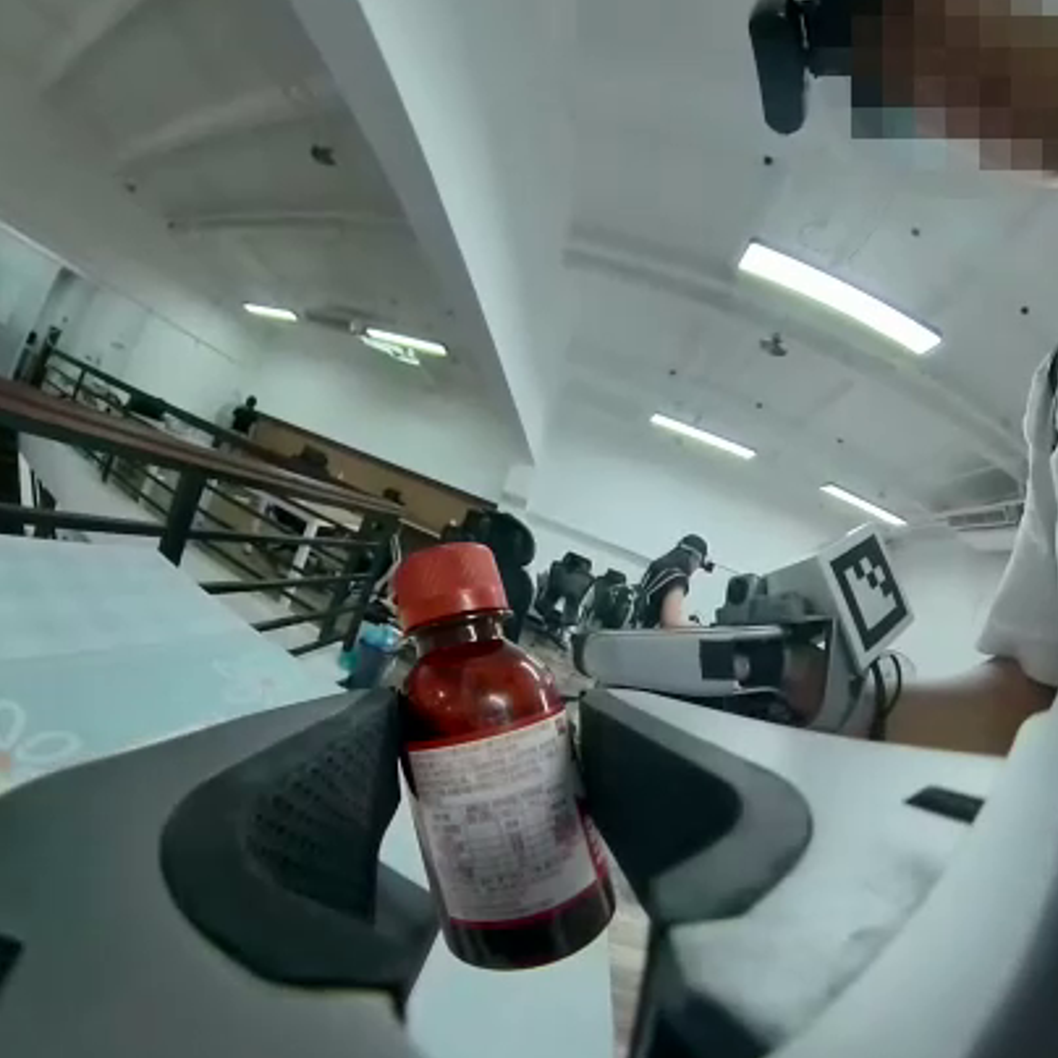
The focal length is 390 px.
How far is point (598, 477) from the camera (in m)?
5.271
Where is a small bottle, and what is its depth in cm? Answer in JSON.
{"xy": [498, 779], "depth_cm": 7.9}
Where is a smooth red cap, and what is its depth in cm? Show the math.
Location: (449, 590)
Edges: (390, 594), (499, 574)
Size in pixels = sqrt((499 - 390)**2 + (594 - 574)**2) = 111 px
Actual size ~ 2.9 cm
Depth = focal length * actual size / size in pixels = 390 * 2.9 / 111 = 10.2 cm
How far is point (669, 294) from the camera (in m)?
2.800
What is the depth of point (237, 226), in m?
3.836
